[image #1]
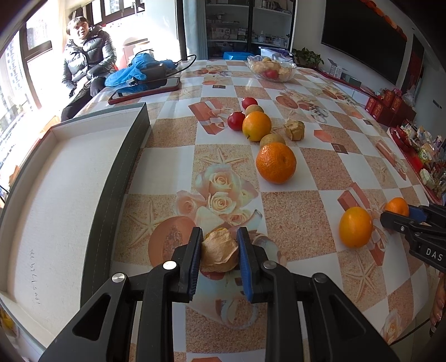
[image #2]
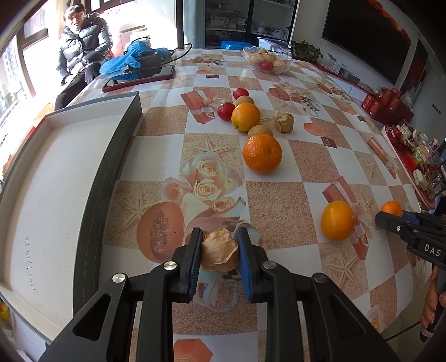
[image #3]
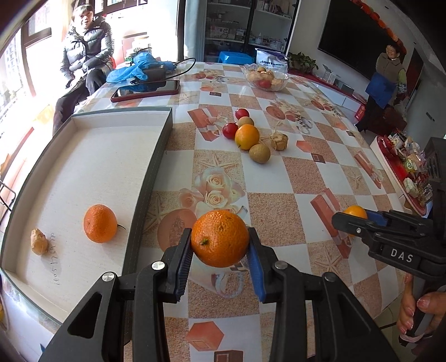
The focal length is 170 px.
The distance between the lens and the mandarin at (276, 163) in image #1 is 138 millimetres.
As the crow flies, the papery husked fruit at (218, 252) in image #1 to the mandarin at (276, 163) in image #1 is 86 millimetres.
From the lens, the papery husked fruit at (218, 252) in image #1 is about 101 millimetres away.
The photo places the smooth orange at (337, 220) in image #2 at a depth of 116 millimetres.
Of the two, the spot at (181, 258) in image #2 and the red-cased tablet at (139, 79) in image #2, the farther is the red-cased tablet at (139, 79) in image #2.
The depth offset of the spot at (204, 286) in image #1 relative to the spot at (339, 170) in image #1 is -67 millimetres.
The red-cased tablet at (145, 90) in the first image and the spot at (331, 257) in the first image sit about 401 millimetres from each other.
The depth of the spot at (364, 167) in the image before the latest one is 190 millimetres.
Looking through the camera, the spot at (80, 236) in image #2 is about 86 millimetres away.
